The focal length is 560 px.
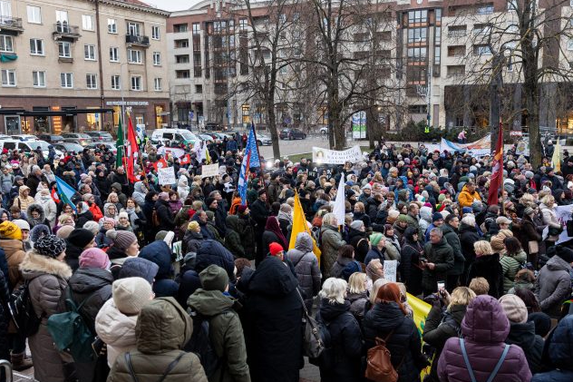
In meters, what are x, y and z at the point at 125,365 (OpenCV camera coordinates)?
(-0.87, 0.95, 3.09)

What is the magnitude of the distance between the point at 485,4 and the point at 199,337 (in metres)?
23.2

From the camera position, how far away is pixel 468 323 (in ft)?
11.3

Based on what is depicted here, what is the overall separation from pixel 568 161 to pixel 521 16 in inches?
227

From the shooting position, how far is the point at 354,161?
61.3 feet

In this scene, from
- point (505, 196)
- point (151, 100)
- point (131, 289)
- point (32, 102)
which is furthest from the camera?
point (151, 100)

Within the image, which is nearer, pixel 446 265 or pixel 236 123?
pixel 446 265

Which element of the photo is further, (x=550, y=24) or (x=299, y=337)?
(x=550, y=24)

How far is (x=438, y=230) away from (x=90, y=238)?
512cm

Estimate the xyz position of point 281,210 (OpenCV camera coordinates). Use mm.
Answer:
(-90, 363, 10702)

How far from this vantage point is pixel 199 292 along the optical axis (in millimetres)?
4241

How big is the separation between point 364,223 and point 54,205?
6412 millimetres

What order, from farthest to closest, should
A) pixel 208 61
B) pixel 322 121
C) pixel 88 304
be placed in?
pixel 208 61
pixel 322 121
pixel 88 304

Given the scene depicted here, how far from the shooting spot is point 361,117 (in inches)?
1297

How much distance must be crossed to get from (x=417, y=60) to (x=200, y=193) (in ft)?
189

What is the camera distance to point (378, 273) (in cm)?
629

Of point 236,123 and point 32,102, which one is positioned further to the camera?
point 236,123

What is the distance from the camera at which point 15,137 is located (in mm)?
34717

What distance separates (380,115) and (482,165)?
14170 millimetres

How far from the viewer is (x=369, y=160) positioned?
70.1 ft

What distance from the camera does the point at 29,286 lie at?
186 inches

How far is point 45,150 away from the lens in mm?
32346

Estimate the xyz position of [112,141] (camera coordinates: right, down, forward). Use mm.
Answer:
(-12588, -3619, 41545)
